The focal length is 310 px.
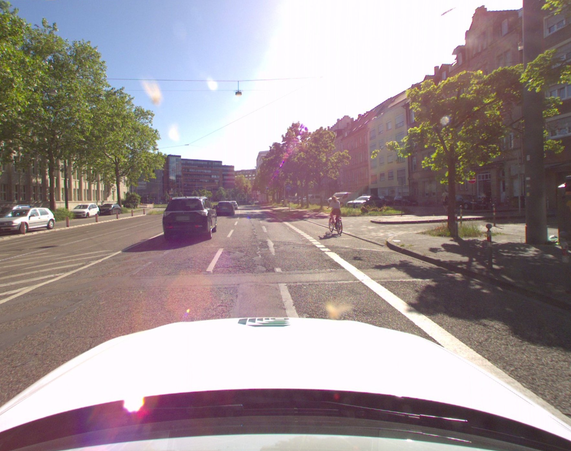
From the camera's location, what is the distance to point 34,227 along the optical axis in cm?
1716

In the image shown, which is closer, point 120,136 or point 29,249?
point 29,249

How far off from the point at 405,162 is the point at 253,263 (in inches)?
1816

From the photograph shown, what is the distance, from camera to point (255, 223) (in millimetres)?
19019

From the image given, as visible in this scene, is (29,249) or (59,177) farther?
(59,177)

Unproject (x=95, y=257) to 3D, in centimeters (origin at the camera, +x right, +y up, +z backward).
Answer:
(-553, -90, -873)

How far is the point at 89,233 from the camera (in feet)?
50.2

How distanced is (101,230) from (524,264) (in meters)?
17.9

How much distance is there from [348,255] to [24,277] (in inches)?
303

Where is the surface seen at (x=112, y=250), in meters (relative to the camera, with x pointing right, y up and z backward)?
(-5.78, -0.80, -10.04)

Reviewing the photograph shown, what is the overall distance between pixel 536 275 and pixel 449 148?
7090 millimetres

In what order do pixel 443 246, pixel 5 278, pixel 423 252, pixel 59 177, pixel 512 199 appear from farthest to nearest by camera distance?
1. pixel 59 177
2. pixel 512 199
3. pixel 443 246
4. pixel 423 252
5. pixel 5 278

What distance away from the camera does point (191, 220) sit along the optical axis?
1062 centimetres

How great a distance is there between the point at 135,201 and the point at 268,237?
5844cm

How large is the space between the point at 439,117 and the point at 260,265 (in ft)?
25.0

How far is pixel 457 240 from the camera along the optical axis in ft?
33.8

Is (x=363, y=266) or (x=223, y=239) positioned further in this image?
(x=223, y=239)

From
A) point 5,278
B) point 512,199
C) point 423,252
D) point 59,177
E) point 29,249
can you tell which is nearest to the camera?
point 5,278

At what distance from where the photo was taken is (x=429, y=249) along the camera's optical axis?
9068 mm

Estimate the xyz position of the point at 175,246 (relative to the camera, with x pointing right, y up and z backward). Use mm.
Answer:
(-3716, -691, -10271)

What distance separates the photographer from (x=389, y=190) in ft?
178

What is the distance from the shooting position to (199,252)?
9222mm

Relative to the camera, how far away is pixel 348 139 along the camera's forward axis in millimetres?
70566
